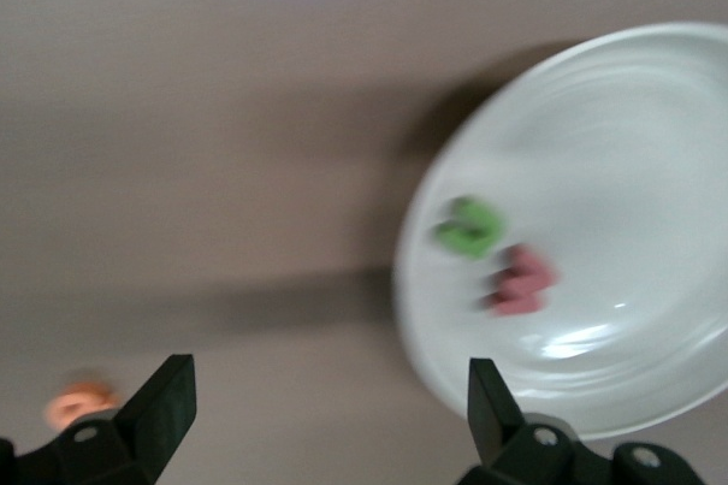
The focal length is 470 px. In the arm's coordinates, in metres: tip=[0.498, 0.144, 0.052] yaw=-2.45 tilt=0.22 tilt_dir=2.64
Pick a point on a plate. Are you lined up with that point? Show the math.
Plate: at (605, 149)
Going straight down, the gripper lands at: (331, 285)
Error right in the image ≈ 0.121 m
Error up in the image ≈ 0.063 m
Image right, in the arm's axes = (cos(yaw), sin(yaw)) = (cos(-2.45), sin(-2.45)) = (-0.770, -0.638)
Image up, in the arm's axes = (-sin(yaw), cos(yaw)) = (0.638, -0.770)
Move = error right × image right + error up × image up = 0.121 × (-0.770, -0.638) + 0.063 × (0.638, -0.770) = (-0.053, -0.126) m
Goal = tip + move = (0.498, 0.144) + (-0.053, -0.126) = (0.445, 0.018) m
Distance to move = √((-0.053)² + (-0.126)²) = 0.137 m
Lined up (within 0.02 m)? 0.137 ≥ 0.02, so no
